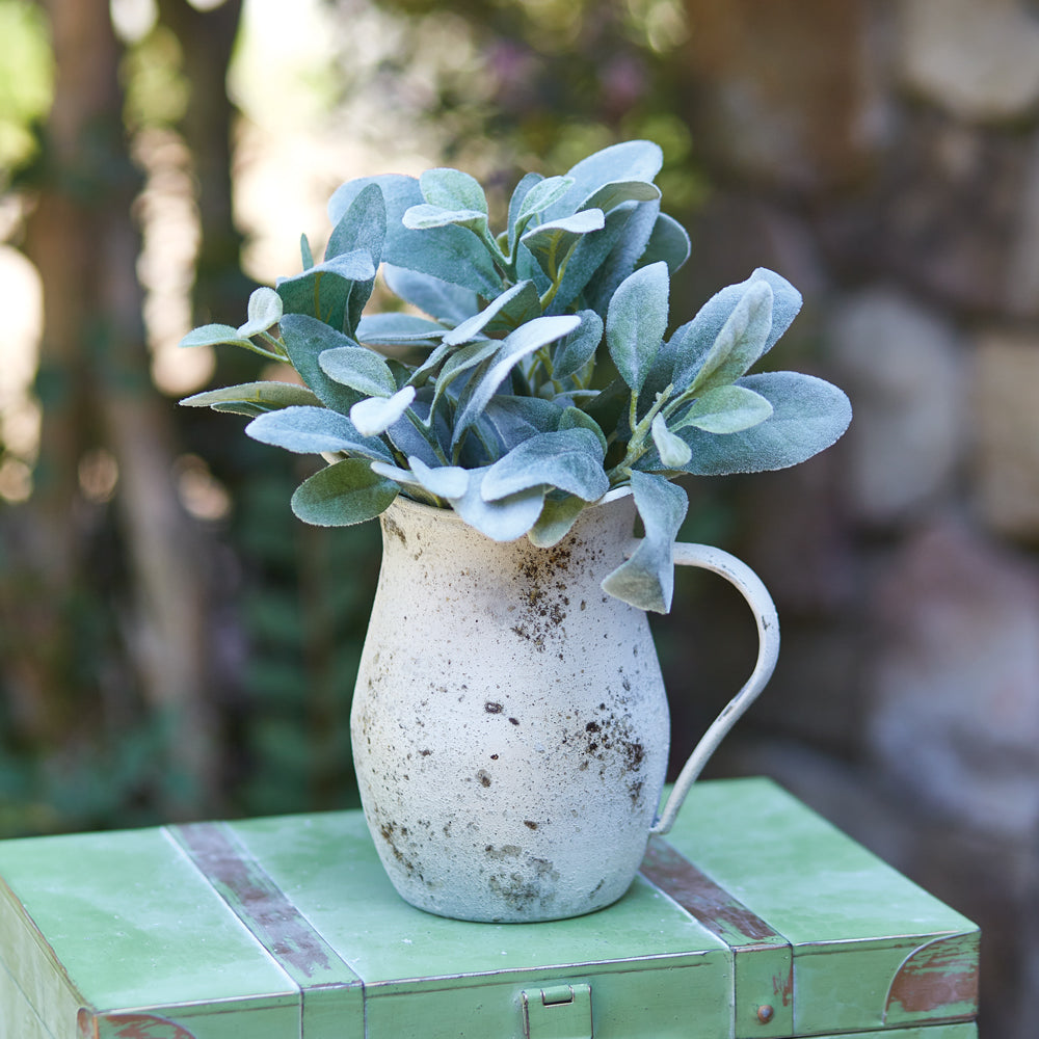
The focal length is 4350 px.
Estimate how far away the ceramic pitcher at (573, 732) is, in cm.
182.7
